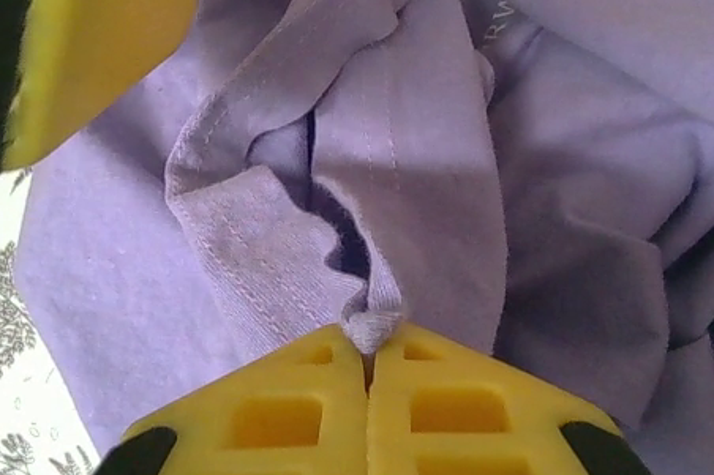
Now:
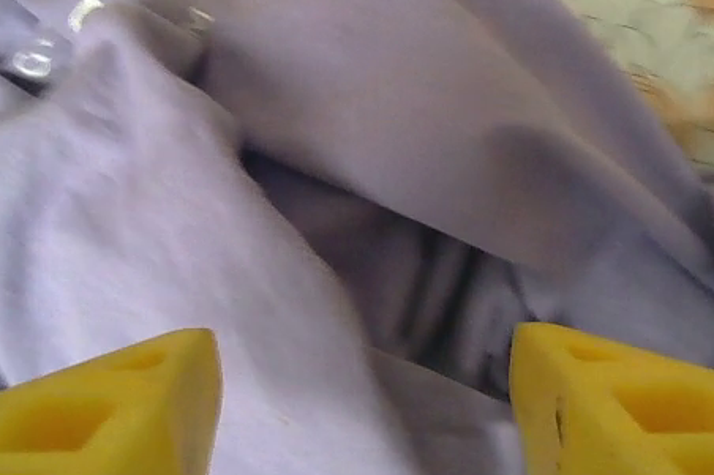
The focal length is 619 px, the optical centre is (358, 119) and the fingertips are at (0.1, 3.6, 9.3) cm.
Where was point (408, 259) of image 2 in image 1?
[678, 174]
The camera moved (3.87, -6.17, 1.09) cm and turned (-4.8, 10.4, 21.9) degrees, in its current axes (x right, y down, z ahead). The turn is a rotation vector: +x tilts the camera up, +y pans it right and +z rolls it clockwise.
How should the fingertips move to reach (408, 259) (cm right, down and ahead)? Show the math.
In image 1: (678, 174)
Lens distortion: small
Corrected for the turn = (678, 174) rotated by (4.8, -10.4, -21.9) degrees = (538, 27)
Parallax in y = 27 - 259 = -232 px
Pixels from centre = 27 - 119 = -92 px
Depth = (focal length × move down - pixels from centre × move ahead) / parallax = (619 × (-6.17) - (-92) × 1.09) / (-232) = (-3819.23 - (-100.28)) / (-232) = -3718.95 / (-232) = 16.0 cm
Right of the camera = (x - centre x) × depth / focal length = (408 - 358) × 16.0 / 619 = 1.3 cm
Down from the camera = (y - centre y) × depth / focal length = (259 - 119) × 16.0 / 619 = 3.6 cm
Offset = (right, down, depth) - fingertips = (1.3, 3.6, 16.0) - (0.1, 3.6, 9.3) = (1.2, 0.0, 6.7) cm
Between the fingers? no
